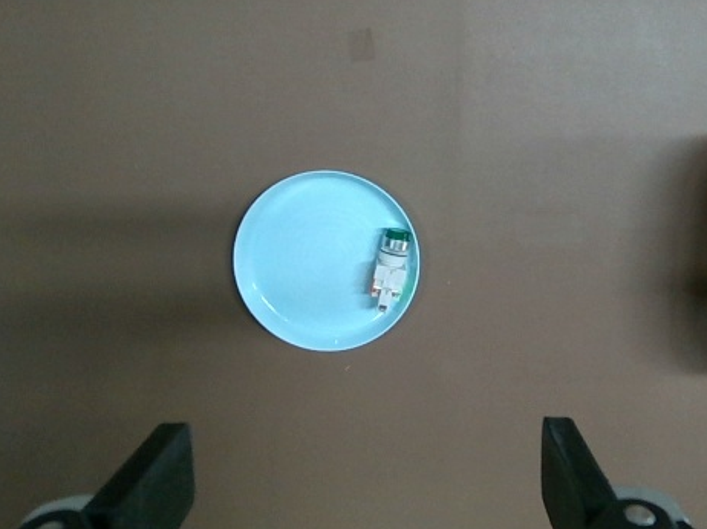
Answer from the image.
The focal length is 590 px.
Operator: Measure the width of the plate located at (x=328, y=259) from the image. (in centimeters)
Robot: 18.6 cm.
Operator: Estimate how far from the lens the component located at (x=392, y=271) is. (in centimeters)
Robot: 57.2 cm.
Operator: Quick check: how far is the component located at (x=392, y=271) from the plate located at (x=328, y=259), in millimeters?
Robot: 73 mm.
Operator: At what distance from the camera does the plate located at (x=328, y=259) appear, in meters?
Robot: 0.602 m.
